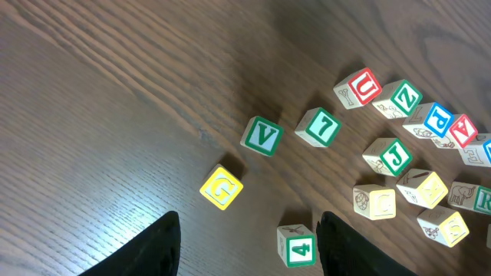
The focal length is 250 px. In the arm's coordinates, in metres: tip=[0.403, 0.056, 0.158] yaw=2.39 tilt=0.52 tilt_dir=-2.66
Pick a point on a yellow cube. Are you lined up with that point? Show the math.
Yellow cube: at (222, 187)
Where the gripper would land: (217, 179)
Gap right in the picture ≈ 0.005 m
Gap up in the picture ≈ -0.008 m
Picture right, in the arm's axes = (cos(yaw), sin(yaw)) = (cos(2.39), sin(2.39)) = (-0.731, 0.683)
Picture up, in the arm's axes = (-sin(yaw), cos(yaw)) = (-0.683, -0.731)
Move = gap right * picture right + gap up * picture up = 0.005 * (-0.731, 0.683) + (-0.008) * (-0.683, -0.731) = (0.002, 0.009) m
New position = tip + move = (0.403, 0.056) + (0.002, 0.009) = (0.405, 0.065) m
Distance to move = sqrt(0.002^2 + 0.009^2) = 0.009 m
Lined up (within 0.02 m)? 0.009 < 0.02, so yes
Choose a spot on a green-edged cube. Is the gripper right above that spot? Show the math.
Green-edged cube: at (319, 126)
Where the gripper would land: (217, 179)
Gap right in the picture ≈ 0.099 m
Gap up in the picture ≈ 0.050 m
Picture right, in the arm's axes = (cos(yaw), sin(yaw)) = (cos(2.39), sin(2.39)) = (-0.731, 0.683)
Picture up, in the arm's axes = (-sin(yaw), cos(yaw)) = (-0.683, -0.731)
Move = gap right * picture right + gap up * picture up = 0.099 * (-0.731, 0.683) + 0.050 * (-0.683, -0.731) = (-0.107, 0.031) m
New position = tip + move = (0.403, 0.056) + (-0.107, 0.031) = (0.296, 0.087) m
Distance to move = sqrt((-0.107)^2 + 0.031^2) = 0.111 m
Lined up (within 0.02 m)? 0.111 >= 0.02, so no
